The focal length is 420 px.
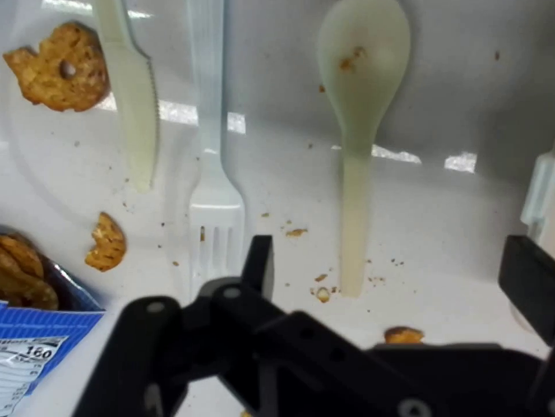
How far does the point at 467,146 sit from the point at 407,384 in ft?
0.48

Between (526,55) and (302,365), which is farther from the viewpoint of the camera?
(526,55)

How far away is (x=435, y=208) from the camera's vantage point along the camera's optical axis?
20.2 centimetres

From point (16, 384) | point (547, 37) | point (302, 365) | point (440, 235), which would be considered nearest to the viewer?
point (302, 365)

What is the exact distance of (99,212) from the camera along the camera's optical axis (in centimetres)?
21.7

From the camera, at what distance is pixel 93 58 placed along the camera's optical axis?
181 millimetres

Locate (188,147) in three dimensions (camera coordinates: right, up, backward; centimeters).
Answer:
(-4.1, 2.8, -19.9)

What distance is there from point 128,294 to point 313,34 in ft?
0.54

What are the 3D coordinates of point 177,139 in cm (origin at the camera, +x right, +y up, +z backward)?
(-4.5, 3.1, -19.7)

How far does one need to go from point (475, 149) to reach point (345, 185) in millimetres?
61

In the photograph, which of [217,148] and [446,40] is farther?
[217,148]

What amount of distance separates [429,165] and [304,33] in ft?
0.27

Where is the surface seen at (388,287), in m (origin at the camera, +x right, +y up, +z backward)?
(0.060, -0.043, -0.225)

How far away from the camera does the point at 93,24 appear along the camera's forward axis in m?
0.18

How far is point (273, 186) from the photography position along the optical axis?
0.20 meters

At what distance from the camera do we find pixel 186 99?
0.620 feet

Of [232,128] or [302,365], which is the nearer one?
[302,365]

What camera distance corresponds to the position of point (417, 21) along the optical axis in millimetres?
168

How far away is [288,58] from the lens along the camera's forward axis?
0.585 ft

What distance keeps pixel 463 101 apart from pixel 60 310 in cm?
22.7

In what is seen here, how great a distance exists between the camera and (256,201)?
0.21m

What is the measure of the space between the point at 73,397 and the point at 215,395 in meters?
0.09

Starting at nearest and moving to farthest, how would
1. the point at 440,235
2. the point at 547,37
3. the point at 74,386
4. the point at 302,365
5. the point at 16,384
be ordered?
the point at 302,365 < the point at 547,37 < the point at 440,235 < the point at 16,384 < the point at 74,386
